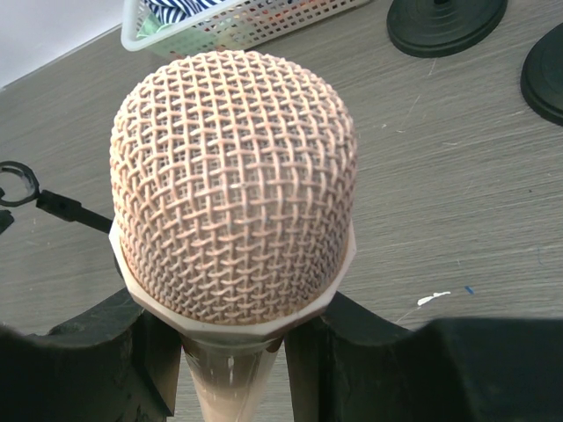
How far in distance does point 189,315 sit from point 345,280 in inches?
12.12

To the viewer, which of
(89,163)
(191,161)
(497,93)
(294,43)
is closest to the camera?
(191,161)

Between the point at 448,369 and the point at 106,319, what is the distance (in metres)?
0.068

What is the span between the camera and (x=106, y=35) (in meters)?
0.699

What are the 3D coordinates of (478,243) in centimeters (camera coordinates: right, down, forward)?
(16.4, 2.7, 33.5)

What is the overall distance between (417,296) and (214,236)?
1.026 feet

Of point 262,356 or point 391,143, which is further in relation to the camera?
point 391,143

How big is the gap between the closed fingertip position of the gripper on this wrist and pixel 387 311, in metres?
0.234

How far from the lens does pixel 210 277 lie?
65 millimetres

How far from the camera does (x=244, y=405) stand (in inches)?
4.79

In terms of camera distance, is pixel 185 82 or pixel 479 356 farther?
pixel 185 82

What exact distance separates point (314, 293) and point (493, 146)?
343 mm

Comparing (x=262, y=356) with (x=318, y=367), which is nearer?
(x=318, y=367)

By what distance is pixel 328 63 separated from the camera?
46.3 centimetres

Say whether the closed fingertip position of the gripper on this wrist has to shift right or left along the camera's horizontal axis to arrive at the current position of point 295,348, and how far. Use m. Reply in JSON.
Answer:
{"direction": "right", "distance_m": 0.022}

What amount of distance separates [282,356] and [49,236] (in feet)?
1.400

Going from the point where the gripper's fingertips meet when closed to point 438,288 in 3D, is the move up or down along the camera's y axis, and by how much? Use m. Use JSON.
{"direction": "down", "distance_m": 0.046}

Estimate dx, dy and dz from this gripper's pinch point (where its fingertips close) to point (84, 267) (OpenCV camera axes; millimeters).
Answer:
(-257, 60, 357)

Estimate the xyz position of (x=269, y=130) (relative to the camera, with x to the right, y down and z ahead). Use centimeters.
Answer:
(-0.2, -1.3, 6.4)

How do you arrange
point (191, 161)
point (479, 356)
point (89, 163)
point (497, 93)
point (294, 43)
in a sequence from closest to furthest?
point (479, 356)
point (191, 161)
point (497, 93)
point (294, 43)
point (89, 163)

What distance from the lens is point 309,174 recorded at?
0.063m

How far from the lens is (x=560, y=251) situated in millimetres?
312

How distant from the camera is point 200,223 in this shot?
61 mm

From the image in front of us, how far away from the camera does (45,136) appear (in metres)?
0.666

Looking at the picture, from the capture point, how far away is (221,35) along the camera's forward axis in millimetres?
476

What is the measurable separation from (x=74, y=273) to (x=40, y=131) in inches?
13.39

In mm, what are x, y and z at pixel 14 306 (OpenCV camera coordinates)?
(-408, 146, 536)
